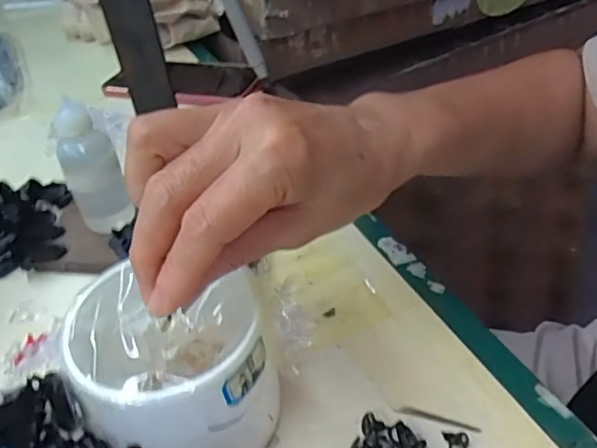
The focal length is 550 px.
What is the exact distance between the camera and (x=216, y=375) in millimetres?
208

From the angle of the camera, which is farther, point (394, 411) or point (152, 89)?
point (152, 89)

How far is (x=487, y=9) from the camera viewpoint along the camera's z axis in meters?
0.763

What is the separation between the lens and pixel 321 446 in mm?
256

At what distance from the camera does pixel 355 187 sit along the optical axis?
0.720 ft

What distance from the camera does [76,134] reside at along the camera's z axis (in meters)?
0.334

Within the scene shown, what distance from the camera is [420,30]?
2.365 ft

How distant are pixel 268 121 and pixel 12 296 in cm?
24.4

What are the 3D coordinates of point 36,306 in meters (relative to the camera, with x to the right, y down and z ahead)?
(-0.163, 0.051, 0.342)

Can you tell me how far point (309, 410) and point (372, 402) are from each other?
31 mm

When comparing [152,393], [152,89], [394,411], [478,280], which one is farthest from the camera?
[478,280]

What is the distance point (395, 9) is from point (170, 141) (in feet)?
1.792

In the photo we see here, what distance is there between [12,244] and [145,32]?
17.8cm

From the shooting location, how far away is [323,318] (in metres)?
0.317

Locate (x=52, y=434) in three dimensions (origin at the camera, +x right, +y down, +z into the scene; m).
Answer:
(-0.119, 0.101, 0.264)

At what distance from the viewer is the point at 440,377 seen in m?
0.281

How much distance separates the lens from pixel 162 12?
0.614m

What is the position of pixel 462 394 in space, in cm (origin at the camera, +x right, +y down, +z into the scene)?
(8.1, 8.4, 27.1)

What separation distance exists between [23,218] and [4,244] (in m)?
0.022

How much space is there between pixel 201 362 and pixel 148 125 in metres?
0.093

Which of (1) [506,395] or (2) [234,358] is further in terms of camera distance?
(1) [506,395]

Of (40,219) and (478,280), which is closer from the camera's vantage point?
(40,219)

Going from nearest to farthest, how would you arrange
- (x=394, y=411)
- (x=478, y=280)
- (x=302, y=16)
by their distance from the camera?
(x=394, y=411), (x=302, y=16), (x=478, y=280)
